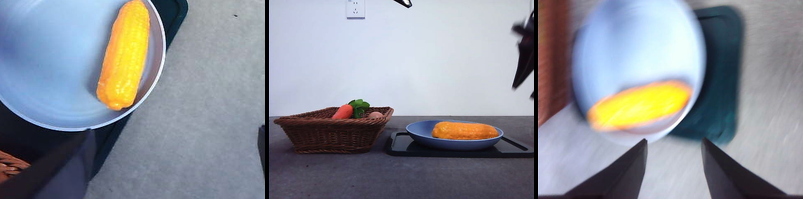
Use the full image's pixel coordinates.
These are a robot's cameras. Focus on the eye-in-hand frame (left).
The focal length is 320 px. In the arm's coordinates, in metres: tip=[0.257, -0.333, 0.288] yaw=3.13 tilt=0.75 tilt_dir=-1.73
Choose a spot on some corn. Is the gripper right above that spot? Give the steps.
Corn: at (124, 54)
Spot straight below the gripper: (148, 169)
Offset right in the image: about -0.033 m
Offset up in the image: about 0.121 m
Image right, in the arm's axes = (cos(yaw), sin(yaw)) = (cos(3.13), sin(3.13)) = (-1.000, 0.012)
Image up, in the arm's axes = (-sin(yaw), cos(yaw)) = (-0.012, -1.000)
Move = offset right * image right + offset up * image up = -0.033 * (-1.000, 0.012) + 0.121 * (-0.012, -1.000) = (0.032, -0.121) m
Target = tip + move = (0.257, -0.333) + (0.032, -0.121) = (0.289, -0.454) m
Length of the move = sqrt(0.032^2 + (-0.121)^2) = 0.125 m
Lined up (within 0.02 m)? 0.125 >= 0.02, so no
